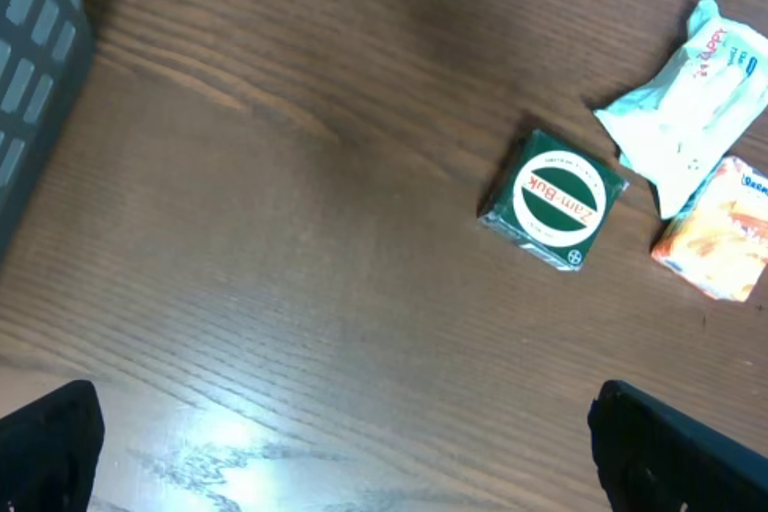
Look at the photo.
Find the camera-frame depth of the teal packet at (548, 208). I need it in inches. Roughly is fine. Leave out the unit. 12
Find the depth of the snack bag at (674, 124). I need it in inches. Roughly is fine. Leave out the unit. 12
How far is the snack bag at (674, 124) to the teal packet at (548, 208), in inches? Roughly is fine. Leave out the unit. 4
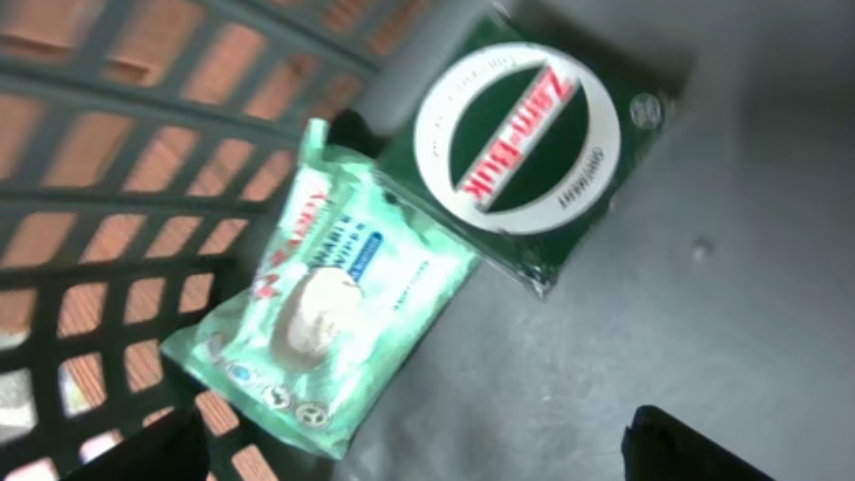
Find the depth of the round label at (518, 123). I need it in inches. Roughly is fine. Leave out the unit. 6
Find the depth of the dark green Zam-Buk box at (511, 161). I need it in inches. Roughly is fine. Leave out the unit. 6
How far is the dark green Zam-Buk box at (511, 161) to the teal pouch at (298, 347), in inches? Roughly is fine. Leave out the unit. 4
